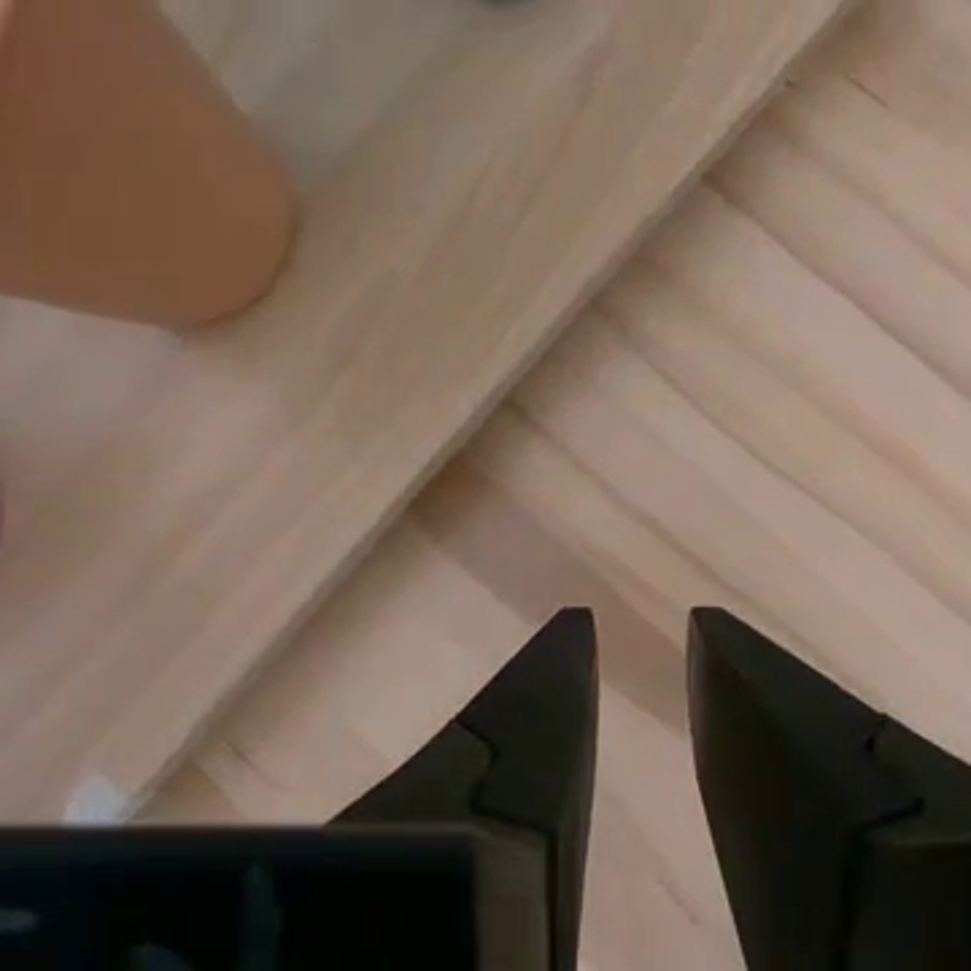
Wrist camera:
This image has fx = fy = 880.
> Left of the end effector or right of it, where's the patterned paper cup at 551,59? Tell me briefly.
There isn't a patterned paper cup in this view.
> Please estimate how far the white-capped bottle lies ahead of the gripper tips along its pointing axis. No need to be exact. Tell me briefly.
This image doesn't seem to have a white-capped bottle in it.
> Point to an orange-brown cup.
41,136
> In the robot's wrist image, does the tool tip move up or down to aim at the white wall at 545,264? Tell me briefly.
I can't find the white wall in this picture.
